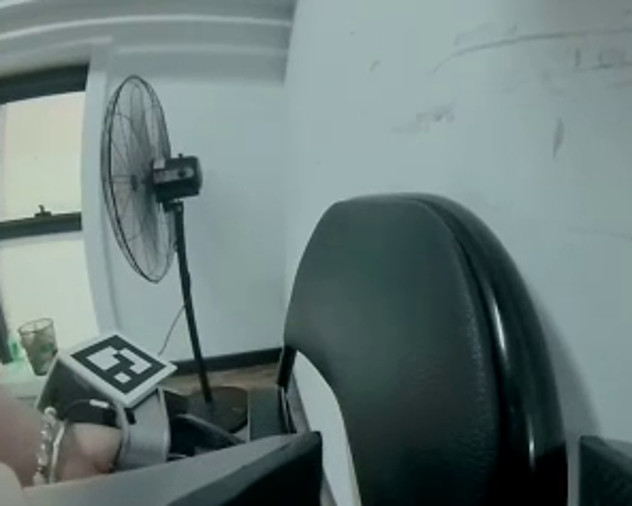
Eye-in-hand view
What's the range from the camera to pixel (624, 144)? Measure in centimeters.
6.4 cm
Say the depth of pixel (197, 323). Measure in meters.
1.863 m
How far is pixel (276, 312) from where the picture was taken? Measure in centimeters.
192.0 cm
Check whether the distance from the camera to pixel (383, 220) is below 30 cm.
Yes
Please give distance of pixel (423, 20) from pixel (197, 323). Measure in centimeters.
189.7 cm
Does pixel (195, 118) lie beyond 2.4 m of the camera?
No
